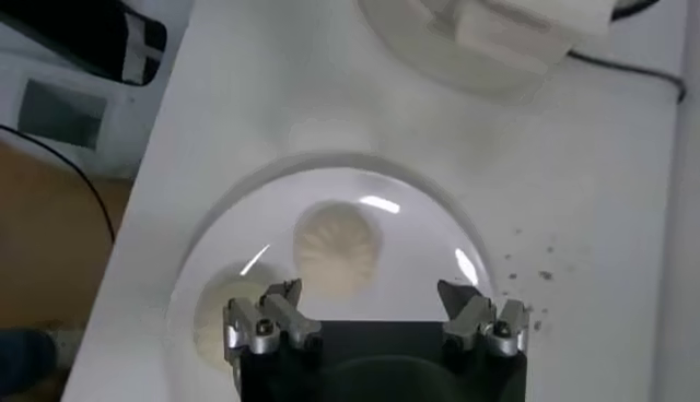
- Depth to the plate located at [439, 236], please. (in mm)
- about 369 millimetres
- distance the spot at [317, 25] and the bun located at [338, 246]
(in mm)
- about 244 millimetres
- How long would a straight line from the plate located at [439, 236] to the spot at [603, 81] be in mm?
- about 306 millimetres
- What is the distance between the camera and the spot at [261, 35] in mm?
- about 384 millimetres
